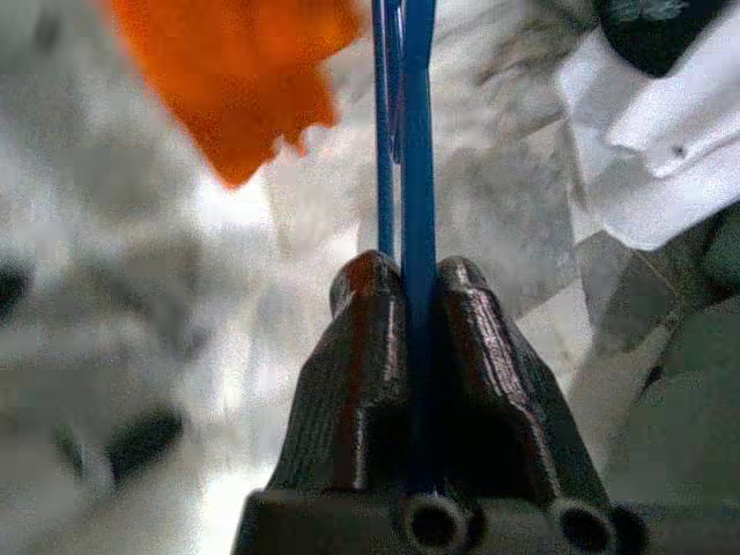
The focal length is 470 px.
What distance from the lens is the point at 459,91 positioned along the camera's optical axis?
91.5cm

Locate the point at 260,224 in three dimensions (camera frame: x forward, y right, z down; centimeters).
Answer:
(77.4, -18.4, -7.6)

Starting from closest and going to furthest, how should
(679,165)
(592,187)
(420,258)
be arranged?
(420,258) < (679,165) < (592,187)

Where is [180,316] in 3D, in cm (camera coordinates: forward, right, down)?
(71.7, -29.4, 6.9)

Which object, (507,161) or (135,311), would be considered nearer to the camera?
(135,311)

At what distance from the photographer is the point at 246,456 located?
0.69 metres

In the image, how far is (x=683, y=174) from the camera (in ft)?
2.11

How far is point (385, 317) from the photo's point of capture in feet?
0.23

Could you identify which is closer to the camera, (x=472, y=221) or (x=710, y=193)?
(x=710, y=193)

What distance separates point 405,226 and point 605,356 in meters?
0.90

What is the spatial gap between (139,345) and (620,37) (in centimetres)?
78.3

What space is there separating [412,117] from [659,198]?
0.74 m

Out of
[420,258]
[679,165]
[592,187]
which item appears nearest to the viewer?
[420,258]

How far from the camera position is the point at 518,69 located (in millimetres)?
954

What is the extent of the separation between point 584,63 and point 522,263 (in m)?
0.37

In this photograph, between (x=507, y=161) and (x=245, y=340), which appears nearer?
(x=245, y=340)

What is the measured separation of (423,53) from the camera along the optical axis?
9.0 centimetres

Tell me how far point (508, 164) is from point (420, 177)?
34.36 inches

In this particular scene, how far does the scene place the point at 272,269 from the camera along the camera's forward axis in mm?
760

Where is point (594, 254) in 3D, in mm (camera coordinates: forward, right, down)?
(894, 425, -31)

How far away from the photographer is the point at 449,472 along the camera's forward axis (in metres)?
0.07

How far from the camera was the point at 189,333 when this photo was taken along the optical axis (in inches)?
28.11

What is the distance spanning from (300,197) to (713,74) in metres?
0.60
